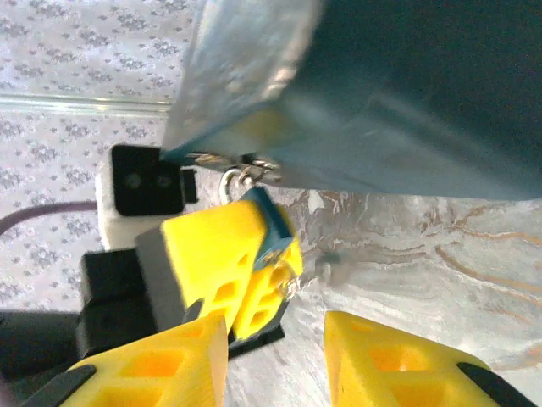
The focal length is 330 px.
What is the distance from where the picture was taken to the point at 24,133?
71.8 cm

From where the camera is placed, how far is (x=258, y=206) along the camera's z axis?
0.402 feet

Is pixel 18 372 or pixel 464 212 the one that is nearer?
pixel 464 212

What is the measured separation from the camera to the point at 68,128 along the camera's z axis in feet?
2.478

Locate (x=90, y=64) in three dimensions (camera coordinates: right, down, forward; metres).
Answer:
(-0.375, -0.286, 0.673)

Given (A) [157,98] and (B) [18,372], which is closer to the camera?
(B) [18,372]

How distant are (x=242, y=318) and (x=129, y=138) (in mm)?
771

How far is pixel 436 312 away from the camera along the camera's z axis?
150 millimetres

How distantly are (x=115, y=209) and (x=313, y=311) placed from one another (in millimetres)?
161

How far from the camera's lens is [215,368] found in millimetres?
79

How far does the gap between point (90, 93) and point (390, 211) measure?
80.6 centimetres

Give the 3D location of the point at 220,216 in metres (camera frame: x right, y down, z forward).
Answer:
(-0.019, 0.005, 0.120)

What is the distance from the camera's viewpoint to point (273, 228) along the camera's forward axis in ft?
0.387

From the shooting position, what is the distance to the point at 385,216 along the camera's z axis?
0.576 feet

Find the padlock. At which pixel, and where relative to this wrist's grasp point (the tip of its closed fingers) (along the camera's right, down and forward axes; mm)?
(279,230), offset (1, -26, 25)

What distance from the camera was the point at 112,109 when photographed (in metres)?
0.795

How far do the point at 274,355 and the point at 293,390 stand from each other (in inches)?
1.60

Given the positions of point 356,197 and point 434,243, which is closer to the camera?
point 434,243
